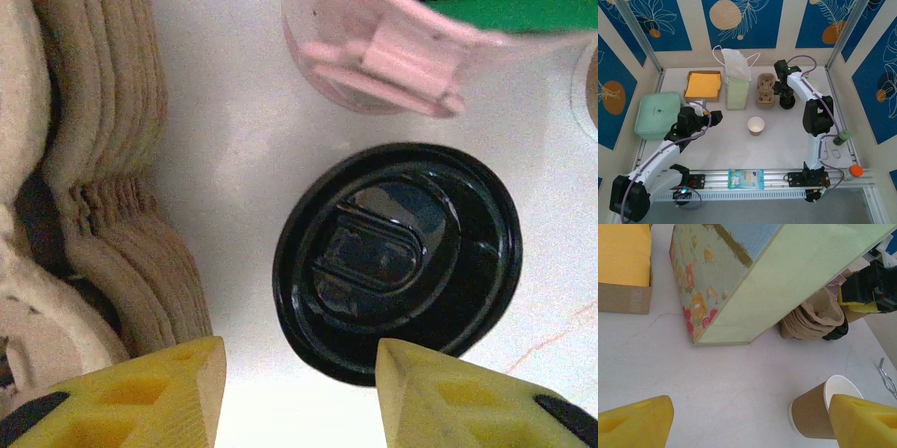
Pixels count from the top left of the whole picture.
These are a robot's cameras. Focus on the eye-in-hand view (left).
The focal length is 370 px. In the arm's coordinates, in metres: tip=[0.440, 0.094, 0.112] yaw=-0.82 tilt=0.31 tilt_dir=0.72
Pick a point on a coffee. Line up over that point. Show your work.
Coffee: at (397, 262)
Spot straight below the gripper: (301, 308)
Offset right in the picture ≈ 0.040 m
Offset up in the picture ≈ 0.009 m
Picture right, in the arm's axes = (cos(yaw), sin(yaw)) = (cos(-0.82), sin(-0.82)) = (0.682, -0.731)
Picture up, in the arm's axes = (-sin(yaw), cos(yaw)) = (0.731, 0.682)
Move = offset right · picture right + offset up · picture up = 0.040 · (0.682, -0.731) + 0.009 · (0.731, 0.682) = (0.034, -0.023) m
Target = tip + move = (0.440, 0.094) + (0.034, -0.023) = (0.474, 0.071) m
Distance to move = √(0.034² + (-0.023)²) = 0.041 m
Lined up to begin with (within 0.02 m)? 0.041 ≥ 0.02, so no
